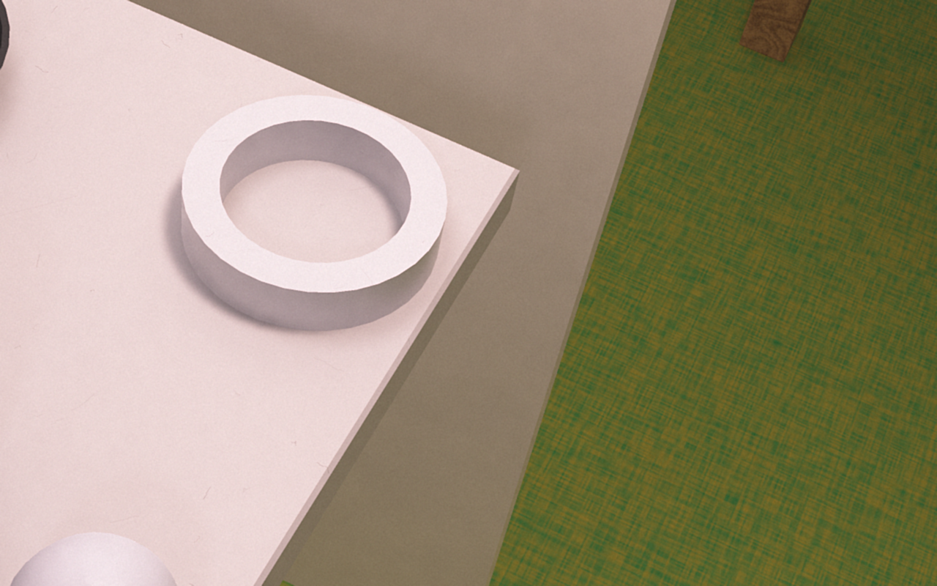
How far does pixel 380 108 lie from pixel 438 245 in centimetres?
37.7

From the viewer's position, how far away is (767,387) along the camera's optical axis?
1.728 metres

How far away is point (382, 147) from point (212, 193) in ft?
0.245

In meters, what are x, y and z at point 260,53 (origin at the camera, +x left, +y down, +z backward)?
(0.130, -0.150, -1.033)

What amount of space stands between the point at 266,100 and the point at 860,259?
1.299 m

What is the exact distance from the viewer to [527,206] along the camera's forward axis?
1.027 meters

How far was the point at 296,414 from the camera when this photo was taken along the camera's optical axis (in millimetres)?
612

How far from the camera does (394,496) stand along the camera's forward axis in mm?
1325

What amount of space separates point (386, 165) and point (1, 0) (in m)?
0.176

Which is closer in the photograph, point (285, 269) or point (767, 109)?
point (285, 269)

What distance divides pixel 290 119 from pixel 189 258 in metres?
0.073

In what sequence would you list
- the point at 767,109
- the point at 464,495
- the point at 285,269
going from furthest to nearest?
the point at 767,109, the point at 464,495, the point at 285,269

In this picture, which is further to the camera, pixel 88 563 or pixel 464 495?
pixel 464 495

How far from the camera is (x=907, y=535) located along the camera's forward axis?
1.637 meters

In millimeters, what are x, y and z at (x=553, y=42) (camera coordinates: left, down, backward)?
(-48, -141, -925)

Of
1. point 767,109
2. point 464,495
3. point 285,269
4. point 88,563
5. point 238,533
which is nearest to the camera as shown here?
point 88,563

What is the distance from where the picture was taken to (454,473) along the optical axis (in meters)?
1.266

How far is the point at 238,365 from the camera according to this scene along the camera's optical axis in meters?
0.622

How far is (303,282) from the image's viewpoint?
62.1cm

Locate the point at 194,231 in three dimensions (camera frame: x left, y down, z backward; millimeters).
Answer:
(105, -23, -630)

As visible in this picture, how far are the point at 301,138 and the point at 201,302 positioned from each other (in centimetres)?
8.8

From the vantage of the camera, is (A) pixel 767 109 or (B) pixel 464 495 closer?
(B) pixel 464 495

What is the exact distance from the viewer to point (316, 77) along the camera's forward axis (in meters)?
1.026
